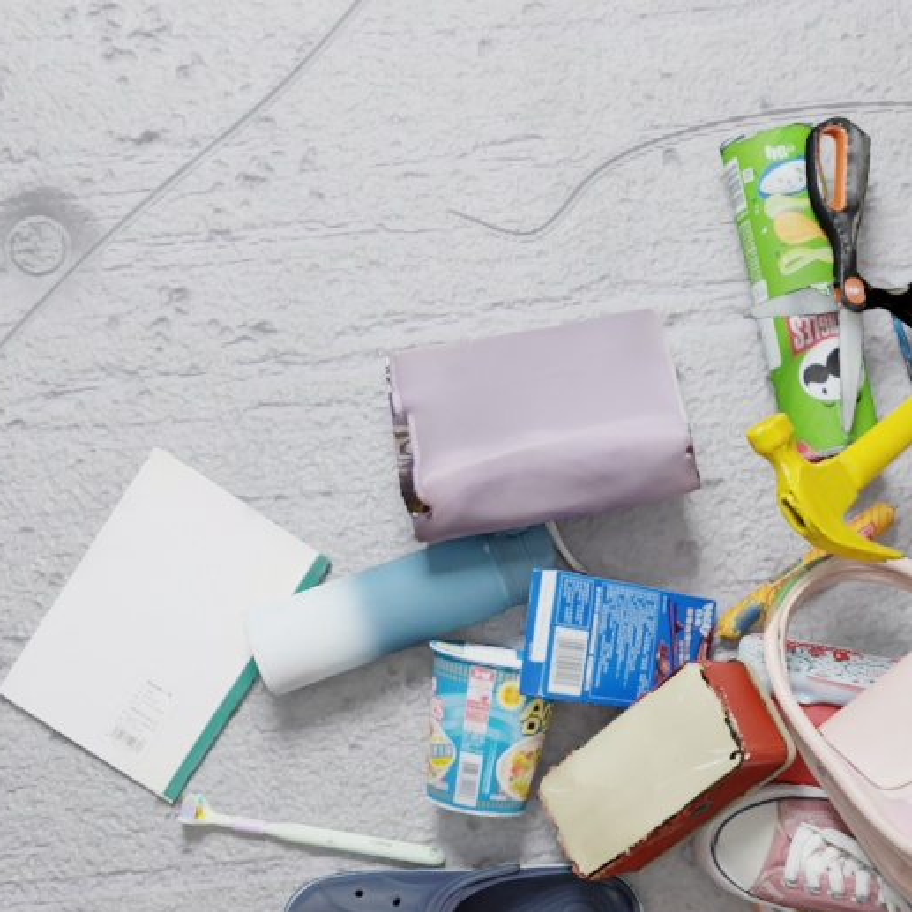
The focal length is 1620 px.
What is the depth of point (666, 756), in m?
1.046
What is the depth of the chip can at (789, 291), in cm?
114.5
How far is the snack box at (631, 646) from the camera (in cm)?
111.1
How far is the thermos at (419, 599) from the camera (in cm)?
113.1
